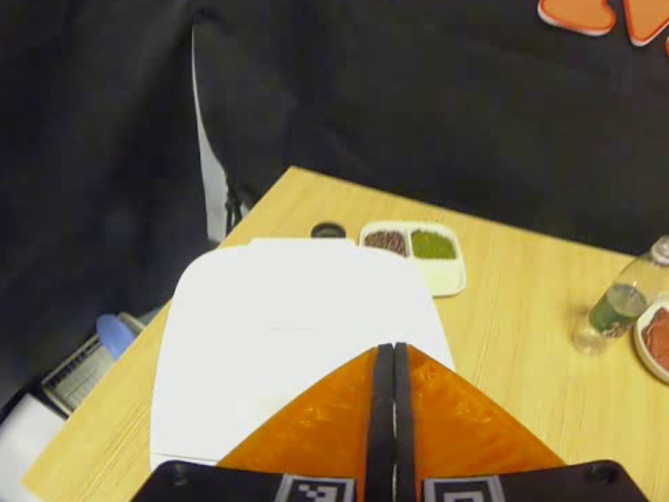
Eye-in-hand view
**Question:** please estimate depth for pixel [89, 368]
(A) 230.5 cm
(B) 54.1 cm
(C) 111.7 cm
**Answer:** C

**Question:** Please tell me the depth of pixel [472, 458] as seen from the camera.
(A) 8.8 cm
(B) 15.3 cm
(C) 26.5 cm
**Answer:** A

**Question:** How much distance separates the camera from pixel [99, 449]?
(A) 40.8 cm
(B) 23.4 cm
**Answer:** A

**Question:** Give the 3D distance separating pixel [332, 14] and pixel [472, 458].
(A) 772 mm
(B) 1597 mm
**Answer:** A

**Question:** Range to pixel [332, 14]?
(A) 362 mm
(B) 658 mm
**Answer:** B

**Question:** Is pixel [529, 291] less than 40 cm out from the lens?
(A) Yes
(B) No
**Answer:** B

